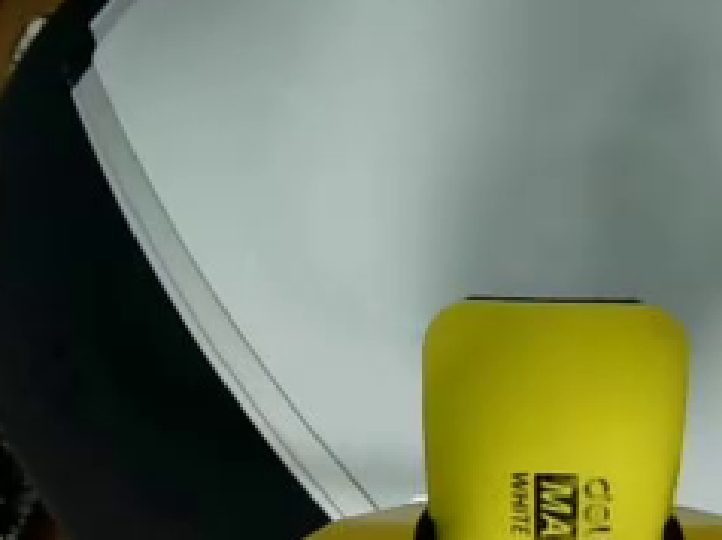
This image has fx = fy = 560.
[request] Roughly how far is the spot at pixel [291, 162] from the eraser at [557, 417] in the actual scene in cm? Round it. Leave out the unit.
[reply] 13
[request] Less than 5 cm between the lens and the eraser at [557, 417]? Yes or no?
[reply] No.
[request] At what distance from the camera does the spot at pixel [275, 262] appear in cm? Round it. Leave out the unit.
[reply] 19
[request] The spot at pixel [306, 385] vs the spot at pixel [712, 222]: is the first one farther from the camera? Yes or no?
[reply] Yes.
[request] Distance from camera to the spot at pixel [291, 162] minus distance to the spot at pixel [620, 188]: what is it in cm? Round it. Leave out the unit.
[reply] 4
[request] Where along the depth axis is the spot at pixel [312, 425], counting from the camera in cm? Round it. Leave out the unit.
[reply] 19
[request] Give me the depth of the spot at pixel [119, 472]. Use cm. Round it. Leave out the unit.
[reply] 22
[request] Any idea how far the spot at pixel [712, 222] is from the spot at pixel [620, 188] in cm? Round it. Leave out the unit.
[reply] 3
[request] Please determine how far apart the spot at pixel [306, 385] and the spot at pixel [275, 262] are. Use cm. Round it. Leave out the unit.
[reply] 4
